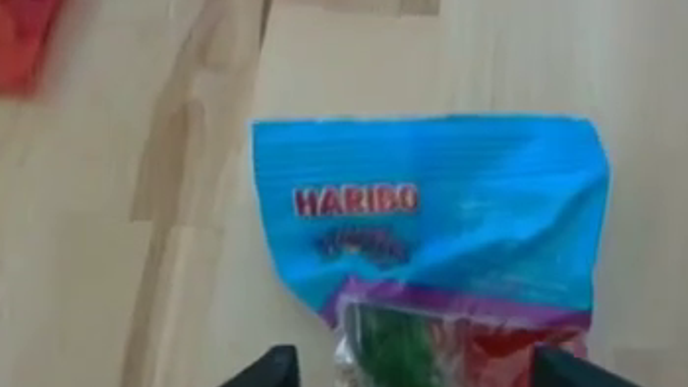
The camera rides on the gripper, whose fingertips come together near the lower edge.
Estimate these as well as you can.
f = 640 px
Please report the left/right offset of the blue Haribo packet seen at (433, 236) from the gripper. 3 mm to the right.
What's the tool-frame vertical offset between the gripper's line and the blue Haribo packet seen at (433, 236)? 21 mm up.
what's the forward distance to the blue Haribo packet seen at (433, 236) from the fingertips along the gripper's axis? 12 mm.
